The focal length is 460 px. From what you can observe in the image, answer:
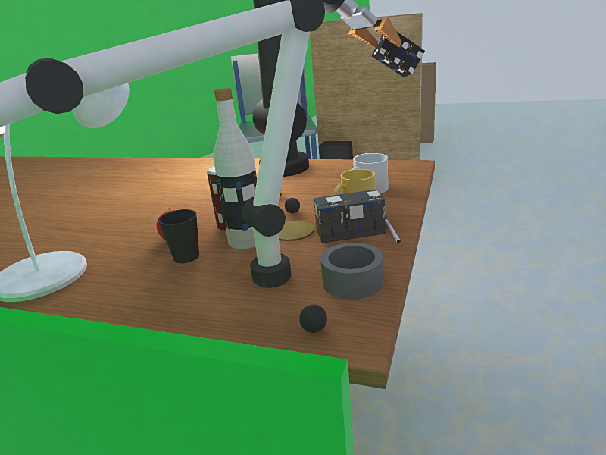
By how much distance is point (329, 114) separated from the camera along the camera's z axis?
263.0 cm

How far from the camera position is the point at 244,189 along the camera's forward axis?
0.872m

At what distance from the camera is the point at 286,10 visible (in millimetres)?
640

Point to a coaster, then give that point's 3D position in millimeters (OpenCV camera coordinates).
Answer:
[295,230], at (-15, 7, 965)

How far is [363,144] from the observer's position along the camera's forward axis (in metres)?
2.642

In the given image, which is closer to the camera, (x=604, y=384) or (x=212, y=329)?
(x=212, y=329)

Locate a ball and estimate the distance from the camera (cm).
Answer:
(292, 205), 103.7 cm

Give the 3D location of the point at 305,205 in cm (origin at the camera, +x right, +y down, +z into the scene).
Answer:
(0.6, -5.3, 109.6)

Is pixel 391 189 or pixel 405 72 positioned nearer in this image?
pixel 391 189

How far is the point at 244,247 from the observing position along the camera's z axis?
92.0 cm

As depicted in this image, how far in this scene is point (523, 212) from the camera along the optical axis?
94.95 inches

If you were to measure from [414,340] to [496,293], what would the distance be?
43.4cm

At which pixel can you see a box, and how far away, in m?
(350, 215), 0.896 m

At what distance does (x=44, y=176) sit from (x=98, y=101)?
697 mm

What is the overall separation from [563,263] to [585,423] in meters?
0.868

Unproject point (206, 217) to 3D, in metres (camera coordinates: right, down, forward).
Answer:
(-0.225, -0.024, 1.085)

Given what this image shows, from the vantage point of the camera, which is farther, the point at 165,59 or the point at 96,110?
the point at 96,110

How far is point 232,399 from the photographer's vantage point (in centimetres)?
34.9

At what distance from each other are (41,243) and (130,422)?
778 millimetres

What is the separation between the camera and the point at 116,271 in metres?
0.884
